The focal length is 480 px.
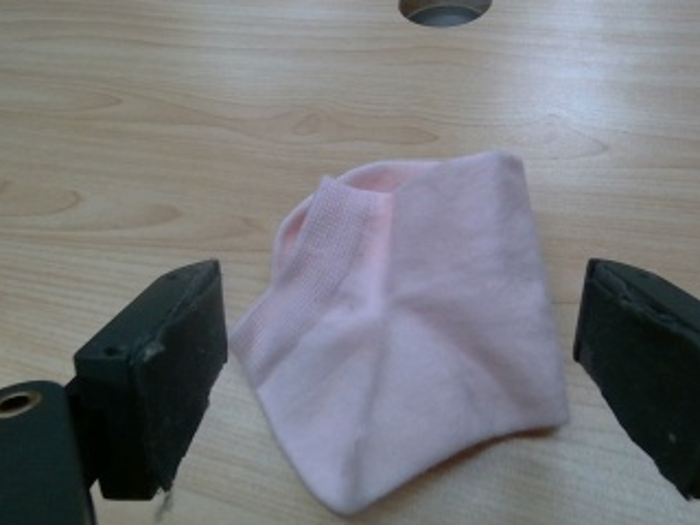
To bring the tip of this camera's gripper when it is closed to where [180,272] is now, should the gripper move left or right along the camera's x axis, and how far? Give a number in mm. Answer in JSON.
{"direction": "left", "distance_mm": 44}

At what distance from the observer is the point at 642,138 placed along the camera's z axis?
0.184 meters

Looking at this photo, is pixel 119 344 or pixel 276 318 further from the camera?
pixel 276 318

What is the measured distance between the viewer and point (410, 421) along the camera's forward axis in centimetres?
12.5

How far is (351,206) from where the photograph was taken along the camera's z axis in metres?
0.154

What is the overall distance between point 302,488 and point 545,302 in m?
0.087

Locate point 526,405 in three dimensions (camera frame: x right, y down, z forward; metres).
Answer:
(0.050, 0.041, 0.133)

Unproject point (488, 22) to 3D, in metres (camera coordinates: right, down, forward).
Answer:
(0.071, -0.122, 0.240)

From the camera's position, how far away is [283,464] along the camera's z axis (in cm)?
13.8

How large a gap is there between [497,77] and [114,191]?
0.588ft

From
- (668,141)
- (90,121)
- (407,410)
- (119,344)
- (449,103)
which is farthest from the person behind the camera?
(90,121)

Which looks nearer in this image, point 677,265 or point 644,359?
point 644,359

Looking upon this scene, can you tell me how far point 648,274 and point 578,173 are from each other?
0.353 feet

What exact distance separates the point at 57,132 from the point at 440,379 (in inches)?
8.85

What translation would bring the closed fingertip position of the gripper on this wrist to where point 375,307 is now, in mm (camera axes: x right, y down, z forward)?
(-4, 7, 33)

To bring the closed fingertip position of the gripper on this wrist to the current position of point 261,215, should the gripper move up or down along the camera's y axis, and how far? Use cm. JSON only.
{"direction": "up", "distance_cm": 2.5}

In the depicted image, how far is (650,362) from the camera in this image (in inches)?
2.89

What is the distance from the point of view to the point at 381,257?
0.491ft

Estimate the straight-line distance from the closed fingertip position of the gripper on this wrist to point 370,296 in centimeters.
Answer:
3.6

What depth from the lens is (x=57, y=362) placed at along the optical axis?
16.8 centimetres

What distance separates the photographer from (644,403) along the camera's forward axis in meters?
0.076

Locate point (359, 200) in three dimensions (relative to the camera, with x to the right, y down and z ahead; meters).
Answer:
(0.003, -0.020, 0.155)

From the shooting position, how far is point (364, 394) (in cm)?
14.1

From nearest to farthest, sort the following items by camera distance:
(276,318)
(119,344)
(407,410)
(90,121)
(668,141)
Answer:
1. (119,344)
2. (407,410)
3. (276,318)
4. (668,141)
5. (90,121)

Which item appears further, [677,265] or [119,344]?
[677,265]

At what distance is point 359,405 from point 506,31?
0.198 meters

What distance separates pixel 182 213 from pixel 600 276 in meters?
0.162
